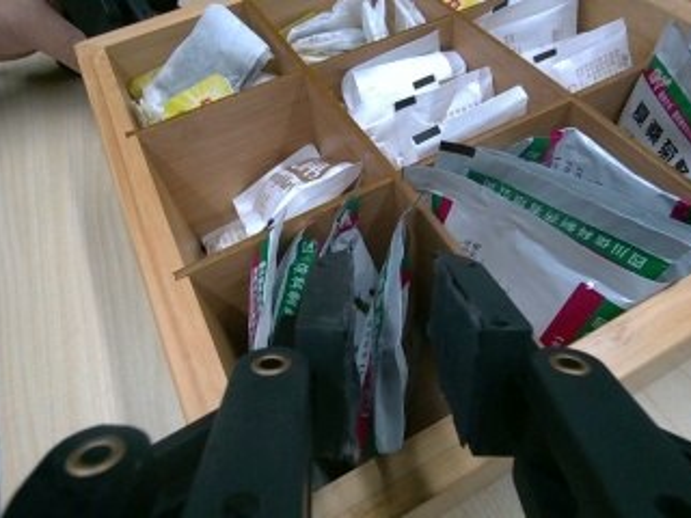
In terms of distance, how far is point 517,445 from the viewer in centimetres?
7.2

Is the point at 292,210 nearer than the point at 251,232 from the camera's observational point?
Yes

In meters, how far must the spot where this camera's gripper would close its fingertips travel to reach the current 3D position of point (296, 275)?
0.025

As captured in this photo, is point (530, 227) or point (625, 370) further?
point (530, 227)

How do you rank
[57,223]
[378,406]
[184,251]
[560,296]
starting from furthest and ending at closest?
[57,223] → [184,251] → [560,296] → [378,406]

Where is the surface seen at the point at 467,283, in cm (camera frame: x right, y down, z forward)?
(2.2, 0.4, 8.3)

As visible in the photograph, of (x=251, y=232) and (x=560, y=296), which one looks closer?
(x=560, y=296)

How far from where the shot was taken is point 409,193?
0.140 m

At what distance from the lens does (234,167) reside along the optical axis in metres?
0.200

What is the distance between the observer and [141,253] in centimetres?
13.8

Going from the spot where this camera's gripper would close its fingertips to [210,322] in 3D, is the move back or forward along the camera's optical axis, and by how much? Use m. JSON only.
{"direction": "forward", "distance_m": 0.018}

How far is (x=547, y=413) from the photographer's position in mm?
60

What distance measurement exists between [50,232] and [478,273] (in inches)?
9.48

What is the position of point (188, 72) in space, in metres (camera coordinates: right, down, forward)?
(-0.069, -0.082, 0.207)

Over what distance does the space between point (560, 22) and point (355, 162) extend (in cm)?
12.8

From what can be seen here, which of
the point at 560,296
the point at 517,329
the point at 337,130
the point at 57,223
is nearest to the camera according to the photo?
the point at 517,329

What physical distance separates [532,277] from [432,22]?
4.88 inches

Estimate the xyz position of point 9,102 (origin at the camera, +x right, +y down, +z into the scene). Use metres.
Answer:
(-0.228, -0.106, 0.319)

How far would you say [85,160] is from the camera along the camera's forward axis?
277 mm

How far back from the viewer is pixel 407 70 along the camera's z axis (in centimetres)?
19.6

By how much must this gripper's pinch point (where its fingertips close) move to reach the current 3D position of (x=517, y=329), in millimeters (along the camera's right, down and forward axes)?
(15, 4, -43)

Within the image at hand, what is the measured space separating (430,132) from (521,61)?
0.053 m

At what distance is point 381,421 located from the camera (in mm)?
105

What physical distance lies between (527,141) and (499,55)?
57mm

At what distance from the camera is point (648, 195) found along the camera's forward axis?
0.433ft

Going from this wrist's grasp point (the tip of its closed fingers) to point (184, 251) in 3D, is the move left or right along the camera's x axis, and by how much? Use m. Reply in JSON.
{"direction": "left", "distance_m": 0.061}

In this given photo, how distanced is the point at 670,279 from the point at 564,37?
144mm
